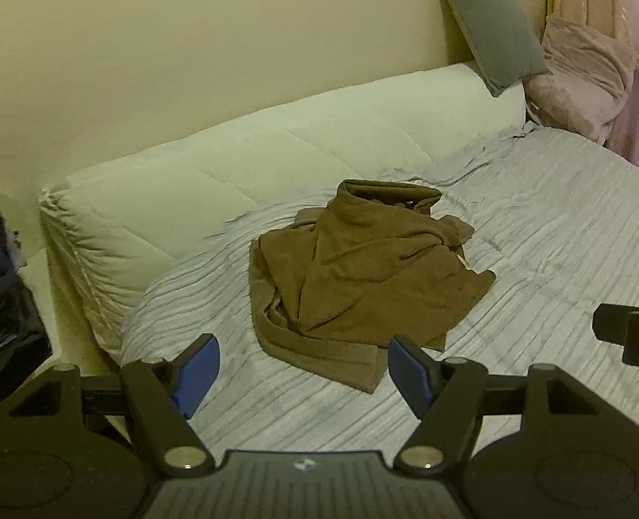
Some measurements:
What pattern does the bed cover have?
Wrinkled stripes
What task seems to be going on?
Picking up or folding clothing
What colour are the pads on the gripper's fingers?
The pads are blue.
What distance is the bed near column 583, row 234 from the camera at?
75.6cm
